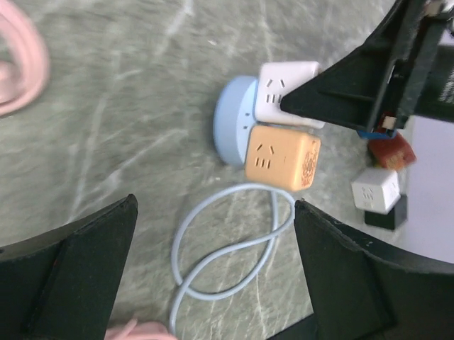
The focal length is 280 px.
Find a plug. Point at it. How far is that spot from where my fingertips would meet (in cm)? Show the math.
Where the fingertips would meet: pixel (214, 204), depth ≈ 14.9 cm
Plug: pixel (282, 155), depth ≈ 25.7 cm
Forward = object depth - fingertip depth = 25.7 - 14.9 = 10.8 cm
Right of the fingertips ≈ 5.8 cm
Down from the fingertips ≈ -3.3 cm
Total distance = √(forward² + right² + down²) = √(10.8² + 5.8² + (-3.3)²) = 12.7 cm
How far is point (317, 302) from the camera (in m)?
0.110
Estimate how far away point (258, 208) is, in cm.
38.4
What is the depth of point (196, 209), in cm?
32.3
